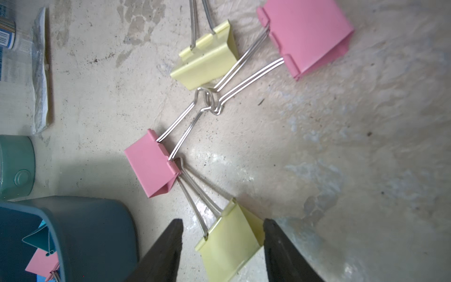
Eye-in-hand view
Query: Suppose I mirror this picture across its horizontal axis. Would the pink binder clip at (157, 171) then appear on the right or left?
Result: Left.
Query: In pixel coordinates with the origin at the top-left and y increasing downward, which has the larger y value: the pink binder clip at (157, 171) or the yellow binder clip at (207, 60)?
Result: The pink binder clip.
Query: If the items were numbered upward starting from the bottom of the picture, which of the pink binder clip at (157, 171) or the yellow binder clip at (207, 60) gets the larger number?
Result: The yellow binder clip.
